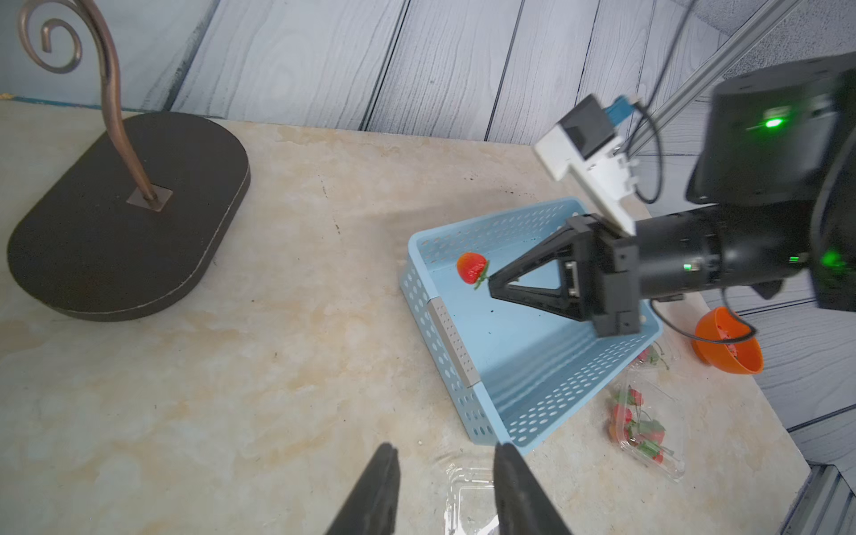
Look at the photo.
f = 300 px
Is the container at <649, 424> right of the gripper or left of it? For the container at <649, 424>, it's right.
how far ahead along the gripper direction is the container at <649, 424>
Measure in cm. Roughly 20.5 centimetres.
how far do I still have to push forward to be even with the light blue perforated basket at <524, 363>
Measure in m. Around 0.224 metres to go.
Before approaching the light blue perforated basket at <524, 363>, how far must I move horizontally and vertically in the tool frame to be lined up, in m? It's 0.112 metres to the right and 0.169 metres down in the gripper's frame.
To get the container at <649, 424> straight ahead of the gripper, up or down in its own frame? To aim directly at the container at <649, 424>, the end effector must shift, in its own frame, down.
